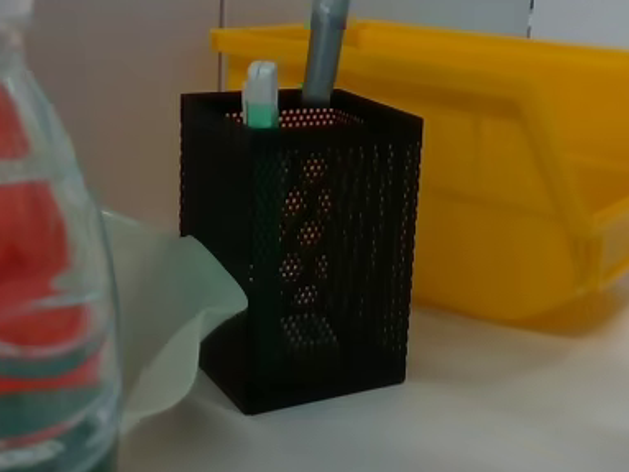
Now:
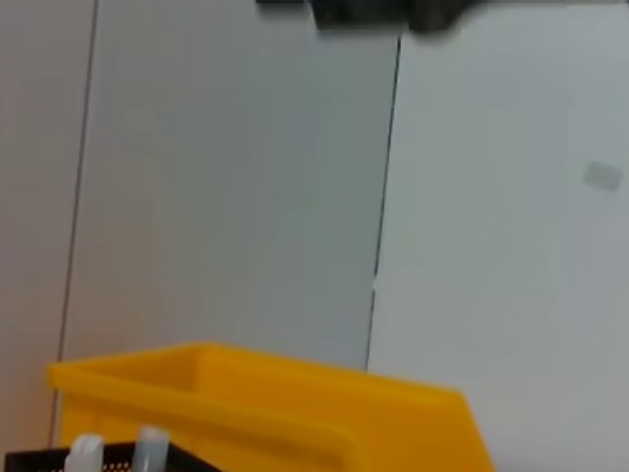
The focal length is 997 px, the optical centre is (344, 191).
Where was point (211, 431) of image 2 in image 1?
[380, 86]
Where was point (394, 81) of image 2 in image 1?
out of view
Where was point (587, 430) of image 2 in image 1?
out of view
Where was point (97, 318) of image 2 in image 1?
out of view
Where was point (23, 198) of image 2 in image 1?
out of view
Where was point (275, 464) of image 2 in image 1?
[447, 115]
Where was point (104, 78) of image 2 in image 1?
out of view
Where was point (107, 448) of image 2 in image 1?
[279, 93]
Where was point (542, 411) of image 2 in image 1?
out of view
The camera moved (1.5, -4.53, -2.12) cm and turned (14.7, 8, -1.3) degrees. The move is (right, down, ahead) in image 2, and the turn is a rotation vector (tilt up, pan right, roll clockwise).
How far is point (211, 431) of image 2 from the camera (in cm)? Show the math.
Same point in image 1: (380, 86)
Lens distortion: small
Without the rotation = (380, 86) rotated by (-14.7, -8, 1.3) degrees = (239, 343)
Disparity in y = 343 - 431 = -88 px
Pixels from centre = 343 - 191 = 152 px
Depth = (focal length * move down - pixels from centre * move ahead) / disparity = (997 * (-4.53) - 152 * (-2.12)) / (-88) = (-4516.41 - (-322.24)) / (-88) = -4194.17 / (-88) = 47.7 cm
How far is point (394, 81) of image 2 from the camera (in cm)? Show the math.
Same point in image 1: out of view, so can't triangulate
Depth: about 92.9 cm
